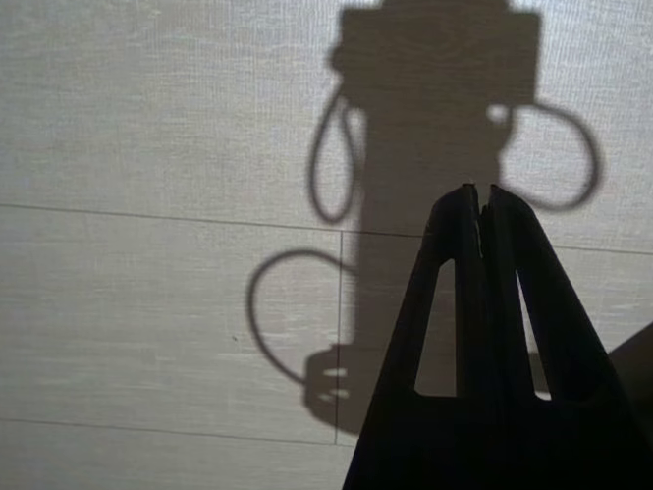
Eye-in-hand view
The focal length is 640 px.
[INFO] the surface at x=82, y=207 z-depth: 493 millimetres.
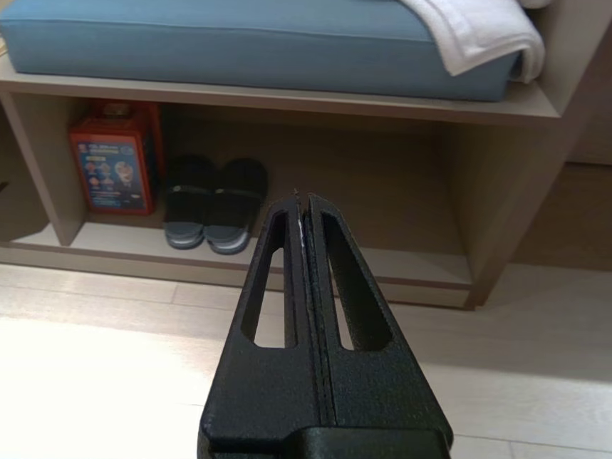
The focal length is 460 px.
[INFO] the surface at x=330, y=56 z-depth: 636 millimetres.
